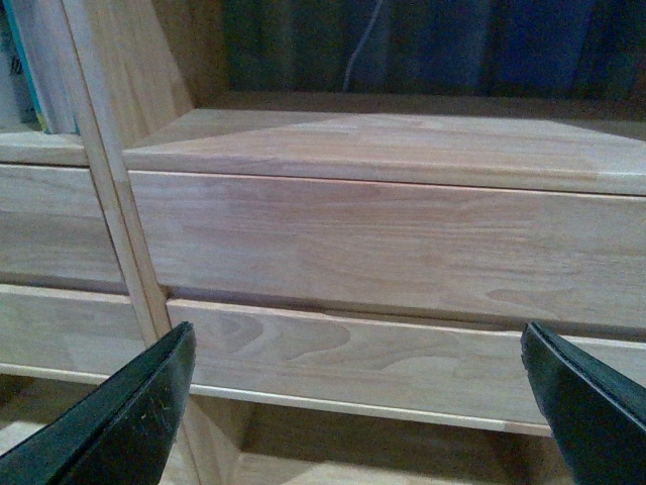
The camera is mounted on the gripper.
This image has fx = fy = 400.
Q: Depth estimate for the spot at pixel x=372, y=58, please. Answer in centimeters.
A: Approximately 65.4 centimeters
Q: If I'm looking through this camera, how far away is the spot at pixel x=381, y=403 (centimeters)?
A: Approximately 48.9 centimeters
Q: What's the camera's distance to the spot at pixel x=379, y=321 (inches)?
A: Approximately 16.7 inches
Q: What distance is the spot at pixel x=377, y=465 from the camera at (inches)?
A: Approximately 30.3 inches
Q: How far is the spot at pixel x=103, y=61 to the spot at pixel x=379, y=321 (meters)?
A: Approximately 0.346 meters
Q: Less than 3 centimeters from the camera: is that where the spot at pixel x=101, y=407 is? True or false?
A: False
